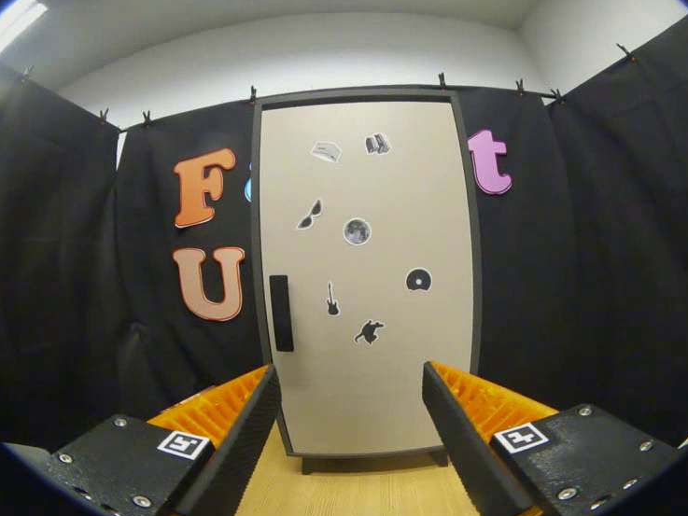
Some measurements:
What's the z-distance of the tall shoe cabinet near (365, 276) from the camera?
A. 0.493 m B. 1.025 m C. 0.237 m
A.
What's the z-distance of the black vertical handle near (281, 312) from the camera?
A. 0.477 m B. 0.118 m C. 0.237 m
A.
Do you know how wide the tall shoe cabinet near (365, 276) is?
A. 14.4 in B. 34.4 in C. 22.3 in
A.
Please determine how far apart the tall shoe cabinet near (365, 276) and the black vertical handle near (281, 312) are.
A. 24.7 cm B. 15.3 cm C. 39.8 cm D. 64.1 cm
B.
